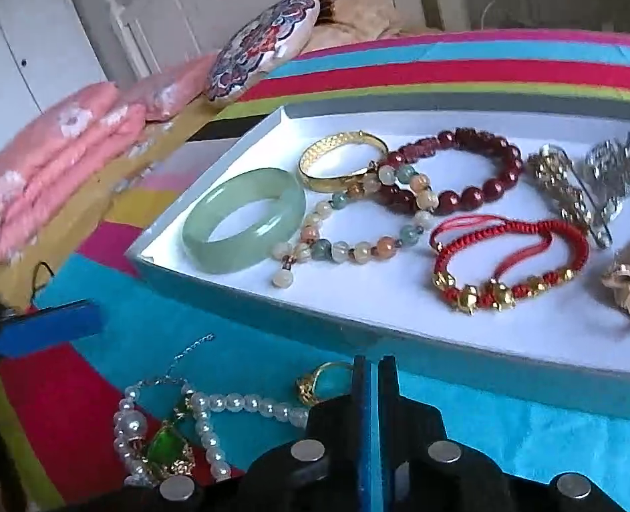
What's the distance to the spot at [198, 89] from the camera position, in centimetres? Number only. 131.6
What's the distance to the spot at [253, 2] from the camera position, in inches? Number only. 48.5
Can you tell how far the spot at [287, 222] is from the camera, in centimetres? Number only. 22.0
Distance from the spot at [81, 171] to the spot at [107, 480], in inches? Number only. 47.2
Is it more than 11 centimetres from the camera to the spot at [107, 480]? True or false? true
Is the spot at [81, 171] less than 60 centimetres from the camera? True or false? false
